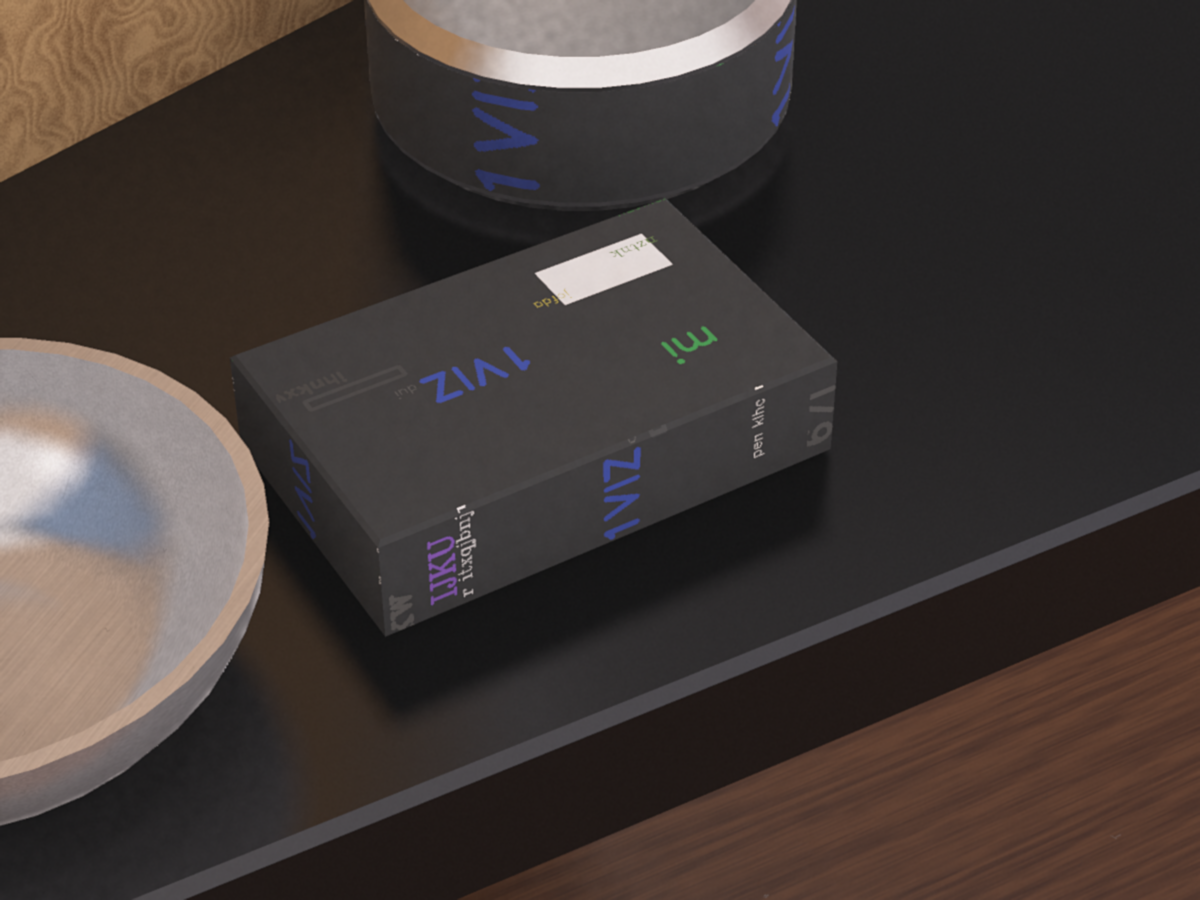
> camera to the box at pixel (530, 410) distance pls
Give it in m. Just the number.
0.421
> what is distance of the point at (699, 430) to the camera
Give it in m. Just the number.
0.422
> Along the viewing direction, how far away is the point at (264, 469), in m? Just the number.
0.438
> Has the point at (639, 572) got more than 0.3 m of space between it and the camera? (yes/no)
Yes.
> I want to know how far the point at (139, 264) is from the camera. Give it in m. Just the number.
0.484
